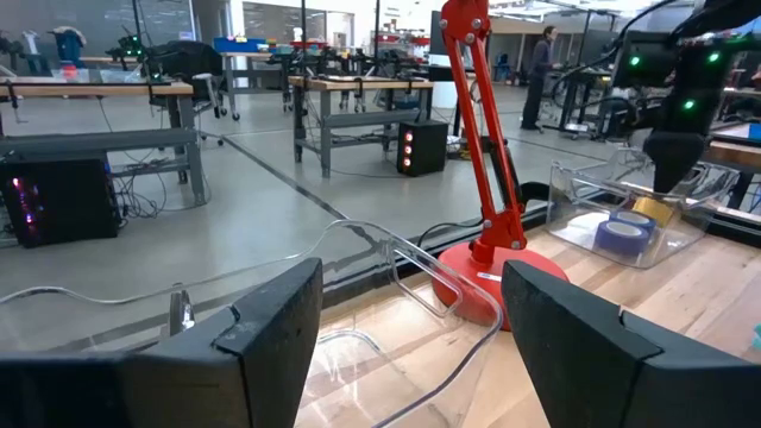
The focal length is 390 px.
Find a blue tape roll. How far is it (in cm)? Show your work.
Position in the image: (622, 238)
Endpoints: (616, 254), (626, 223)
Span in pixels = √((626 - 616)² + (254 - 223)²) = 33 px
Physical span ≈ 4.5 cm
Distance = focal length · physical span / span in pixels = 390 · 4.5 / 33 = 53.2 cm
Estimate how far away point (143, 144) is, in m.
2.375
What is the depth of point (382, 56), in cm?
357.8
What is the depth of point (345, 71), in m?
3.384
